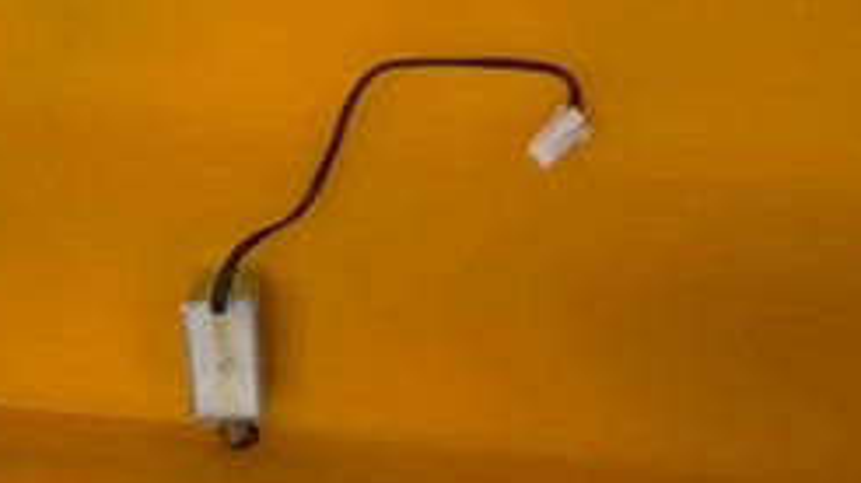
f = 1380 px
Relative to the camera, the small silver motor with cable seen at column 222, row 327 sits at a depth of 20 centimetres.
